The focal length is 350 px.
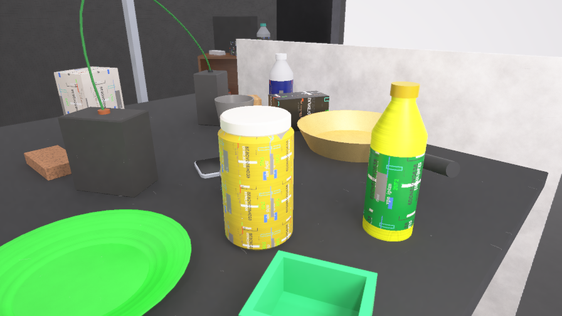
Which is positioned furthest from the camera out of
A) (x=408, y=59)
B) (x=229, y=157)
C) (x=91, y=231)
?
(x=408, y=59)

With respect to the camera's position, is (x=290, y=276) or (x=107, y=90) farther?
(x=107, y=90)

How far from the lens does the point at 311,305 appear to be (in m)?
0.322

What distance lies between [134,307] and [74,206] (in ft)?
0.855

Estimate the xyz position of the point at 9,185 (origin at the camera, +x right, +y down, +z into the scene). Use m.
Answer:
(-0.438, 0.044, 0.561)

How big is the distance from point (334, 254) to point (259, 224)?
0.093 metres

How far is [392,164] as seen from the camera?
15.09 inches

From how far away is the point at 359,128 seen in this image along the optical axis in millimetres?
815

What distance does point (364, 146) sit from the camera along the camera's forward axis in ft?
2.007

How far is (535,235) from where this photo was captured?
2.622 ft

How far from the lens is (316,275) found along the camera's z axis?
0.317m

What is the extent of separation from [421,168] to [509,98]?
52.0cm

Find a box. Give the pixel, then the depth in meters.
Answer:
(49, 162), 0.594 meters

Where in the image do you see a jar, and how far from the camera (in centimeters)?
(257, 175), 36.1 centimeters

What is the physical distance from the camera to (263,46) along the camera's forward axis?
123.4 cm

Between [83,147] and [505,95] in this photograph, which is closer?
[83,147]

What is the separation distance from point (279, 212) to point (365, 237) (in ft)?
0.385

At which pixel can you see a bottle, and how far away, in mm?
(395, 166), 383 mm

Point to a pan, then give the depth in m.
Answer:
[355,132], 0.801 m

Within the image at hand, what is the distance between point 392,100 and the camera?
38.2cm

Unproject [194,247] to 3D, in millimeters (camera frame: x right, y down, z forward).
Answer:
(-101, 105, 407)
